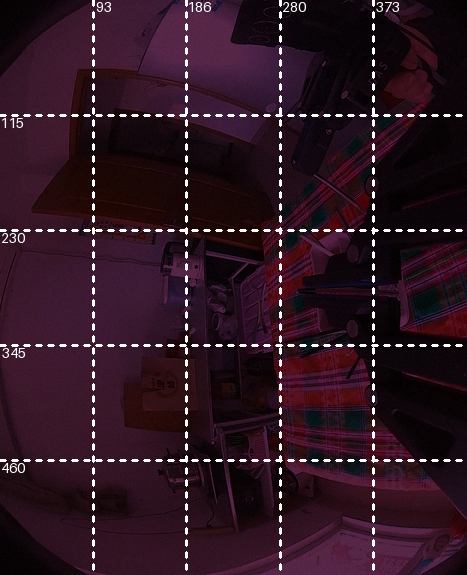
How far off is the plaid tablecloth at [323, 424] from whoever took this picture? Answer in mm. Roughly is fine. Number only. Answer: 424
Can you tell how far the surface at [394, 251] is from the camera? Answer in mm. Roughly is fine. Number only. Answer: 66
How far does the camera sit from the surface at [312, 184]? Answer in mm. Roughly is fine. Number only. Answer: 561
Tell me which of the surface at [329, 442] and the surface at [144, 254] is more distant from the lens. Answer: surface at [144, 254]
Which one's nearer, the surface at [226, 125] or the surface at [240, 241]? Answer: surface at [240, 241]
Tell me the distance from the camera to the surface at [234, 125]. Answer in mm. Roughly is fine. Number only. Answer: 2287
